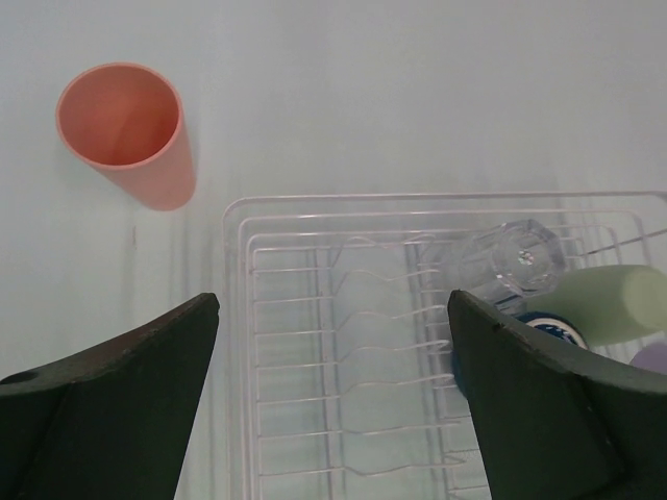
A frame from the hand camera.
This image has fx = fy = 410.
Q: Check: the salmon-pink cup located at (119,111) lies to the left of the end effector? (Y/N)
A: Y
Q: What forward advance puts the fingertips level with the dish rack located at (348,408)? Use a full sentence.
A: Measured along the approach axis, the fingertips are short of the dish rack located at (348,408) by 2.0 inches.
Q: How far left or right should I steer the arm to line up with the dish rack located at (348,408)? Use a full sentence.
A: The side-to-side move that centers the gripper on the dish rack located at (348,408) is 0.5 inches to the right.
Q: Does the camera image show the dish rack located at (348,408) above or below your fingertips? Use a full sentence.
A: In the camera image, the dish rack located at (348,408) is below the fingertips.
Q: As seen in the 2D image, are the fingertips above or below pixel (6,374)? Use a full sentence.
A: In the 2D image, the fingertips are above pixel (6,374).
